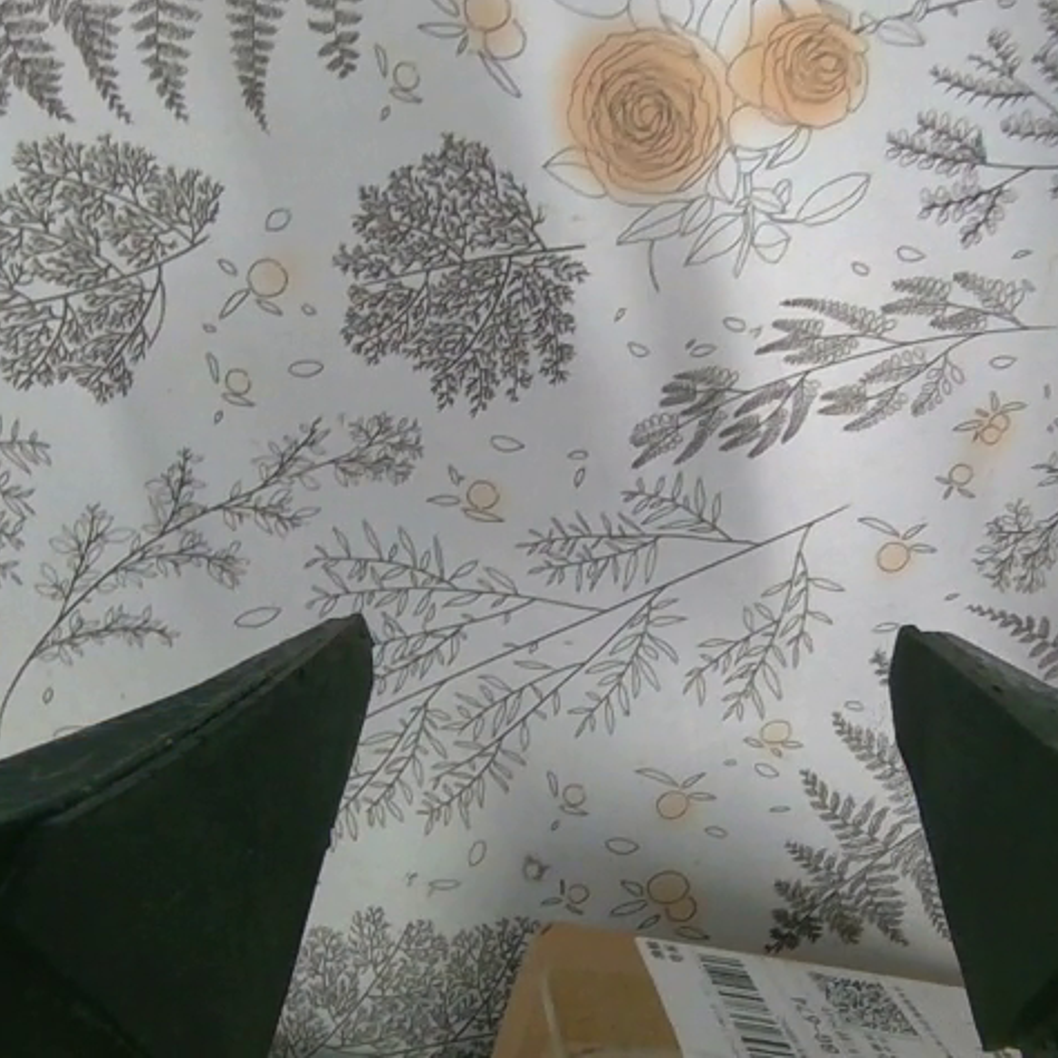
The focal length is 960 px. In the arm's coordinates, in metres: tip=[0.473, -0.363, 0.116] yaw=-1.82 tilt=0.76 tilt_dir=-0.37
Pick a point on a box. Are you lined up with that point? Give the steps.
Box: at (619, 992)
Where the gripper would land if lowered vertically: (588, 560)
Gap right in the image ≈ 0.004 m
Gap up in the image ≈ -0.089 m
Image right, in the arm's axes = (cos(yaw), sin(yaw)) = (cos(-1.82), sin(-1.82)) = (-0.247, -0.969)
Image up, in the arm's axes = (-sin(yaw), cos(yaw)) = (0.969, -0.247)
Move = gap right × image right + gap up × image up = 0.004 × (-0.247, -0.969) + (-0.089) × (0.969, -0.247) = (-0.087, 0.018) m
New position = tip + move = (0.473, -0.363) + (-0.087, 0.018) = (0.386, -0.345) m
Length of the move = √((-0.087)² + 0.018²) = 0.089 m
Lined up (within 0.02 m)? 0.089 ≥ 0.02, so no
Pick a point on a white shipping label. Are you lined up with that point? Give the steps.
White shipping label: at (757, 1007)
Where the gripper would land if lowered vertically: (588, 560)
Gap right in the image ≈ 0.035 m
Gap up in the image ≈ -0.097 m
Image right, in the arm's axes = (cos(yaw), sin(yaw)) = (cos(-1.82), sin(-1.82)) = (-0.247, -0.969)
Image up, in the arm's axes = (-sin(yaw), cos(yaw)) = (0.969, -0.247)
Move = gap right × image right + gap up × image up = 0.035 × (-0.247, -0.969) + (-0.097) × (0.969, -0.247) = (-0.103, -0.010) m
New position = tip + move = (0.473, -0.363) + (-0.103, -0.010) = (0.370, -0.373) m
Length of the move = √((-0.103)² + (-0.010)²) = 0.103 m
Lined up (within 0.02 m)? 0.103 ≥ 0.02, so no
